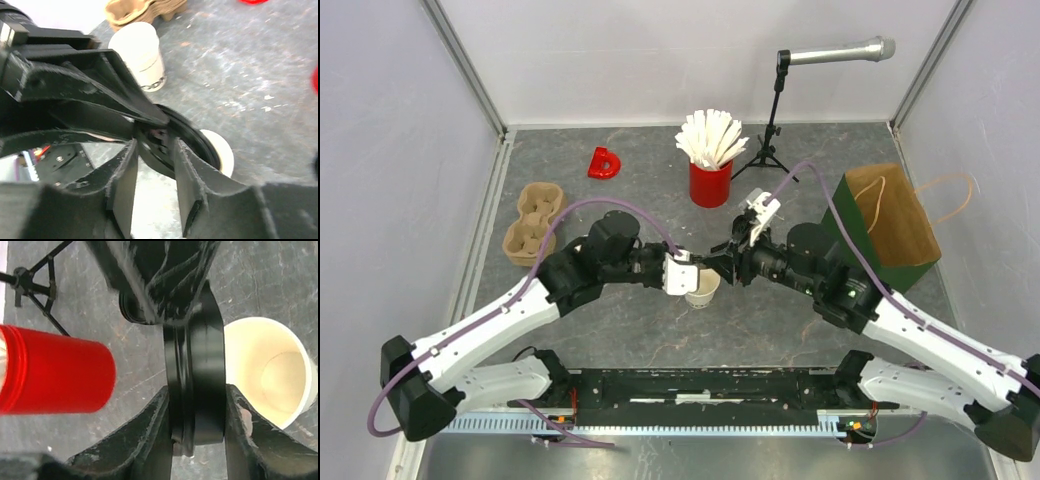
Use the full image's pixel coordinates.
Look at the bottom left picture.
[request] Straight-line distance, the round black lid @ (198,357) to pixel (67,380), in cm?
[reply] about 32.2 centimeters
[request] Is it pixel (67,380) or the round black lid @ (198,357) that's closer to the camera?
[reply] the round black lid @ (198,357)
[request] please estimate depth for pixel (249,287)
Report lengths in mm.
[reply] about 367 millimeters
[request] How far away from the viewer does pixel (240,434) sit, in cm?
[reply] about 8.9 centimeters
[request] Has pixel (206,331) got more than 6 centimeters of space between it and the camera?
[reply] yes
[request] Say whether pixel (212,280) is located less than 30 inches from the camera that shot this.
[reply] yes
